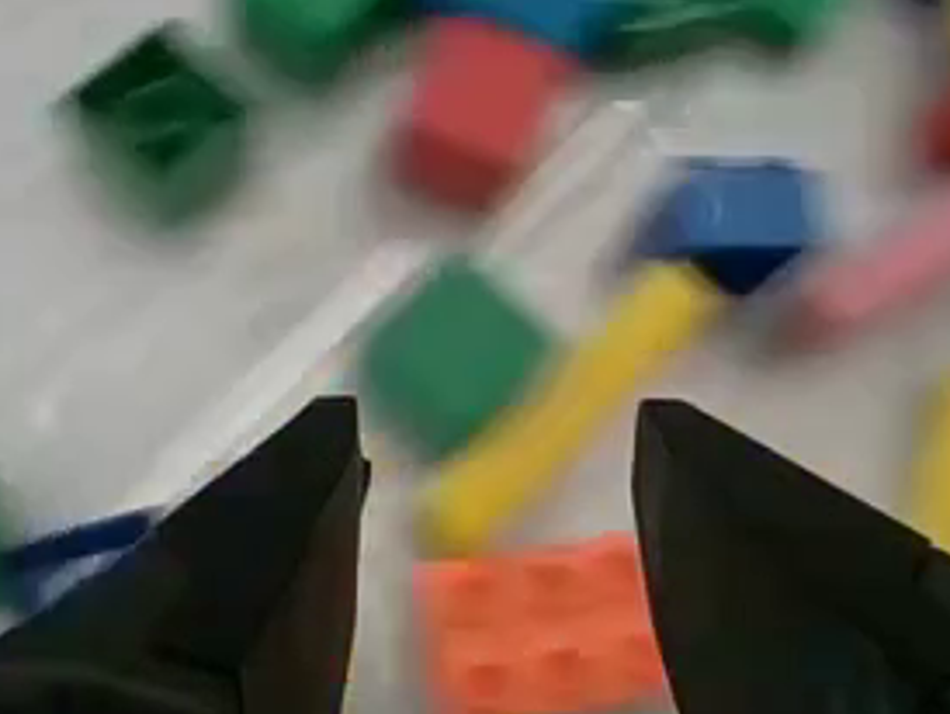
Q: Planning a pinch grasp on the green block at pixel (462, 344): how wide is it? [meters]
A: Just about 0.035 meters.
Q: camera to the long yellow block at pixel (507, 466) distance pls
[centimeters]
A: Depth: 22.6 centimeters.
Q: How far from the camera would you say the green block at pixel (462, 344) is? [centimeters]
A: Around 23.1 centimeters.
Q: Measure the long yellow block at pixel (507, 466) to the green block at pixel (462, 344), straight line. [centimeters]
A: Estimated: 2.6 centimeters.
